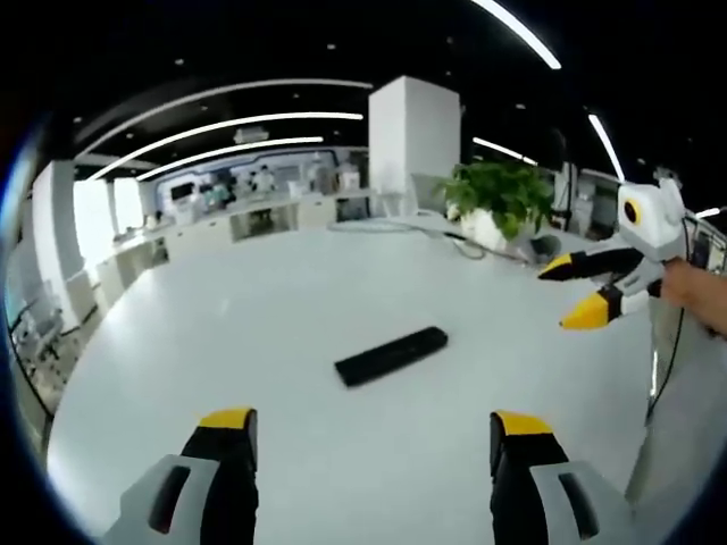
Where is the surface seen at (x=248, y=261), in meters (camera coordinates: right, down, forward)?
(-0.377, -0.095, 0.636)

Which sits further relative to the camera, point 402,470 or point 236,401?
point 236,401

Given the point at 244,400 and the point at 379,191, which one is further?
the point at 379,191

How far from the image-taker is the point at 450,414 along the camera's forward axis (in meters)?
0.217

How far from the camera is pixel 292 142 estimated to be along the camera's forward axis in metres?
3.943

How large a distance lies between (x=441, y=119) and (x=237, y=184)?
361.3cm

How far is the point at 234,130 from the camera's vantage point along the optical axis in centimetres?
325.7

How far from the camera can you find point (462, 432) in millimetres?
197

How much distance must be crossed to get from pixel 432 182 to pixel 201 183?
414.1 cm

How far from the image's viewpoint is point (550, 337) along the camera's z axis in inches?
12.36

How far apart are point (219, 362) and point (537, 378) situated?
423 millimetres

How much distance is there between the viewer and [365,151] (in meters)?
4.478

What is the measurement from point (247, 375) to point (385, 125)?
3.732 m

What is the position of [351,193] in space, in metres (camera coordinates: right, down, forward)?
(-0.337, -1.347, 3.046)

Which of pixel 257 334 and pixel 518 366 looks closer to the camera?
pixel 518 366

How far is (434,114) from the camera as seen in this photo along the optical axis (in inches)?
102.83

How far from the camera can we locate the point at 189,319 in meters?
0.366
